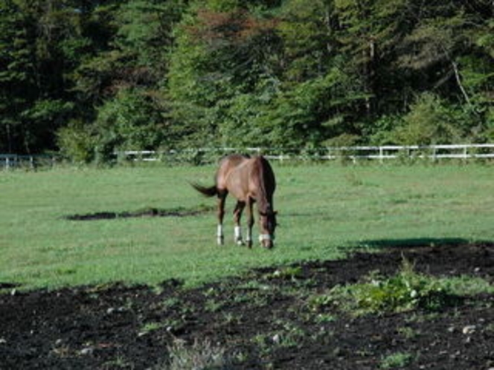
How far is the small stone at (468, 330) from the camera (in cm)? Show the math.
Edge pixels: (462, 330), (476, 329)
Physical size ≈ 13.6 cm
Size in the image = √((476 − 462)² + (330 − 329)²) = 14 px
Focal length ≈ 1670 px
Distance from the camera = focal length × physical size ÷ size in the image = 1670 × 13.6 ÷ 14 = 1622.3 cm
